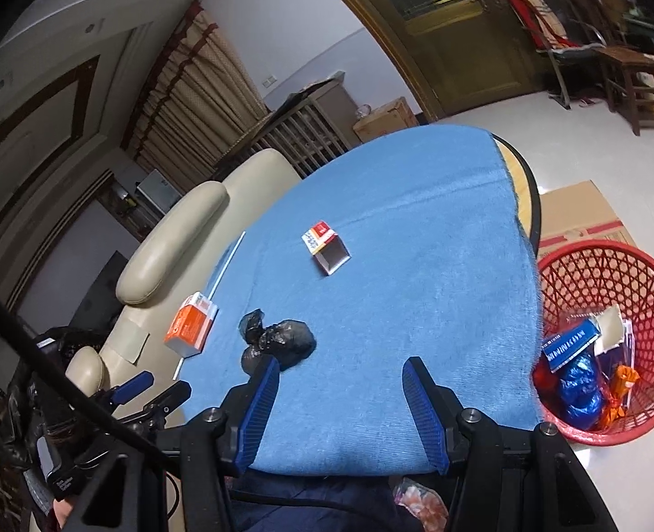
From the camera's viewpoint, the farther of point column 449, row 242 and point column 369, row 387 is point column 449, row 242.
Between point column 509, row 188 and point column 168, row 124, the nearer to the camera turns out to be point column 509, row 188.
As for point column 177, row 459 and point column 377, row 88, the farther away is point column 377, row 88.
